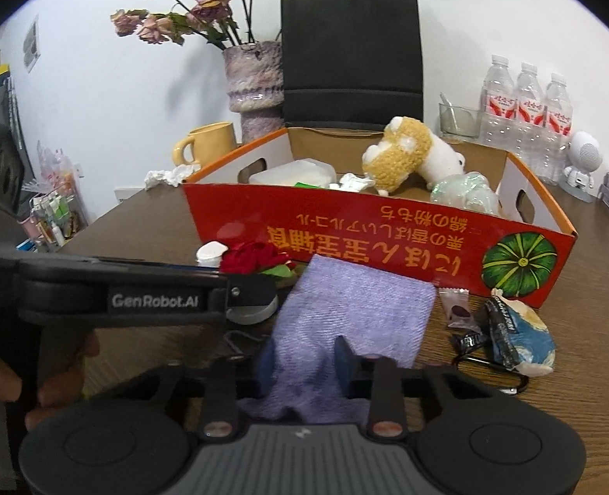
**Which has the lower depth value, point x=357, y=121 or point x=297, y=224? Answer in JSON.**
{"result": "point x=297, y=224"}

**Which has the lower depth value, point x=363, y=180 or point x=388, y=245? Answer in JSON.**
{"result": "point x=388, y=245"}

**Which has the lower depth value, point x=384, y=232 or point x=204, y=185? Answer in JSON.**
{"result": "point x=384, y=232"}

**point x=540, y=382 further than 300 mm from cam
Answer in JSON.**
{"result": false}

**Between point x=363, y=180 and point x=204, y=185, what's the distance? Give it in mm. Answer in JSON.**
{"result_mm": 157}

